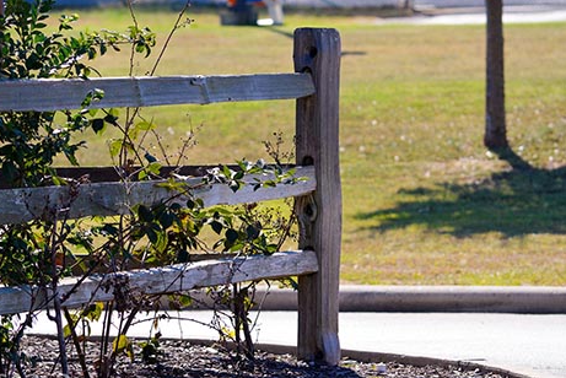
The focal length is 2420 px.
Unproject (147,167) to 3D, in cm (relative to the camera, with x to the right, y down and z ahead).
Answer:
(-53, -8, 954)

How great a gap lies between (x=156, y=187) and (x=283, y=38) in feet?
120

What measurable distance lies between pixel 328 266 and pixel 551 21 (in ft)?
153

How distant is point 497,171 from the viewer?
2666 centimetres

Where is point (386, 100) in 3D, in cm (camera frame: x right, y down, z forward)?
(142, -123, 3330)

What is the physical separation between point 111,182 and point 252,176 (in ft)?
2.04

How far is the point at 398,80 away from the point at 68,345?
25632mm

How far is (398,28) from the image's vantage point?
53011 mm

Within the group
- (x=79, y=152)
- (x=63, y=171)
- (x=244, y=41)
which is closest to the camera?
(x=63, y=171)

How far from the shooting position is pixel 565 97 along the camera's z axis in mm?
32429

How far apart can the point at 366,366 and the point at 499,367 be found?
25.8 inches

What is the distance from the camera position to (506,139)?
2864 cm

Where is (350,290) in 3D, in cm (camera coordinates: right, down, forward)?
(45, 67, 1601)

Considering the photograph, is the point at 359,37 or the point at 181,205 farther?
the point at 359,37

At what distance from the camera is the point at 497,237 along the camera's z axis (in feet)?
66.6

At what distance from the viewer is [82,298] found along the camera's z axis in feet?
30.3

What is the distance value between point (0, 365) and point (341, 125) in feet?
70.6

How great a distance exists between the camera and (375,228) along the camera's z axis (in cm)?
2166

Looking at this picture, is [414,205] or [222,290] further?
[414,205]

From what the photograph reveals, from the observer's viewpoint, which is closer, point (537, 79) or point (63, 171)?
point (63, 171)

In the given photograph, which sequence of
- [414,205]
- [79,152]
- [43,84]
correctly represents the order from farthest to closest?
[79,152], [414,205], [43,84]

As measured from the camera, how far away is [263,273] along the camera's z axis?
10.3 meters

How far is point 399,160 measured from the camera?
28.0 m
